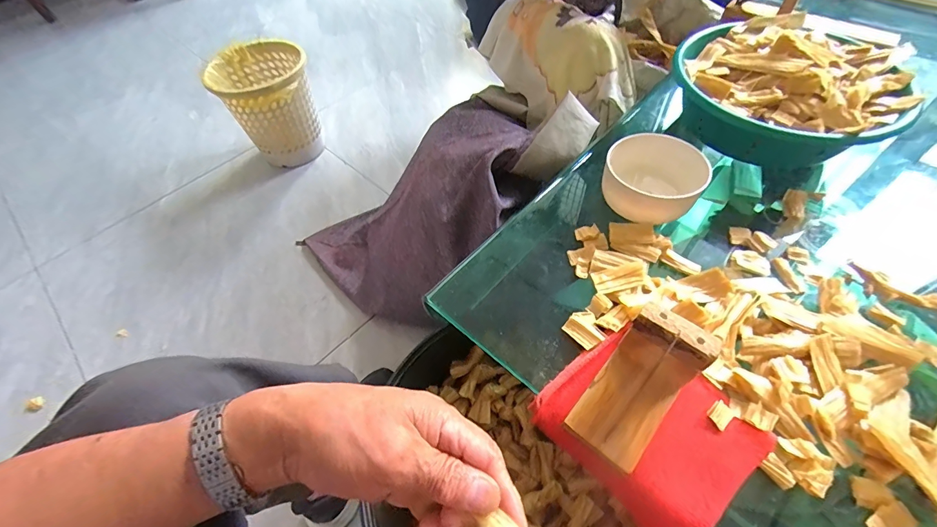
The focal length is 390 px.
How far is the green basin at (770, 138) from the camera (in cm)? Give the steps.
Edges: (682, 41), (893, 136)
Real size ≈ 30.5 cm
Size in the image = sqrt((893 - 682)^2 + (136 - 41)^2) = 231 px
Distance from the camera = focal length * real size / size in the image = 390 * 30.5 / 231 = 51.5 cm
